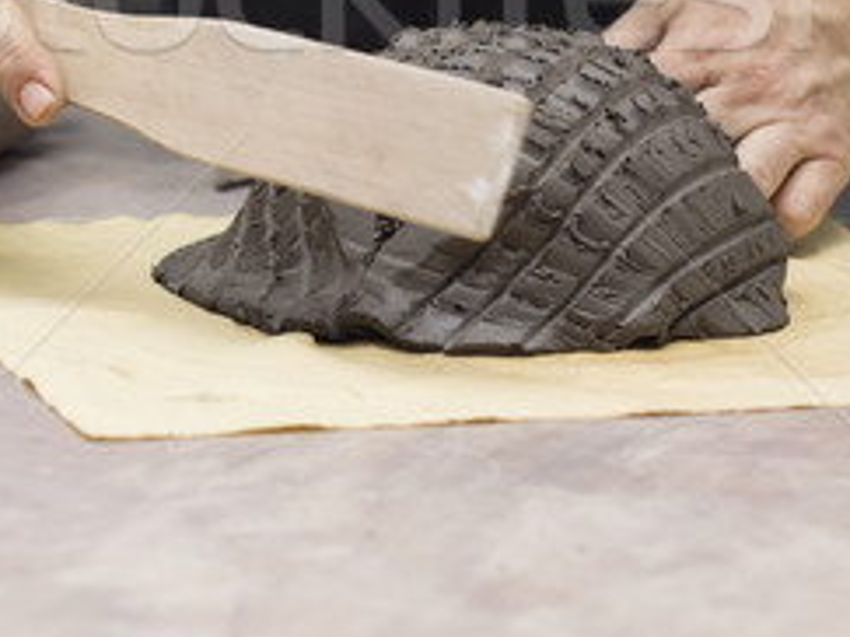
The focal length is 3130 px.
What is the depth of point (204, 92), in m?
1.031
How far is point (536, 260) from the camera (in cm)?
103.4
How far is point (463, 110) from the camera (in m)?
0.978
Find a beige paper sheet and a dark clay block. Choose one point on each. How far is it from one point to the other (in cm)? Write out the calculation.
Beige paper sheet: pixel (299, 383), depth ≈ 98.1 cm
Dark clay block: pixel (554, 243), depth ≈ 103.4 cm
Offset in the image plane ≈ 9.1 cm
Depth offset = 103.4 − 98.1 = 5.3 cm
Total distance = √(offset in the image plane² + depth offset²) = √(9.1² + 5.3²) = 10.5 cm
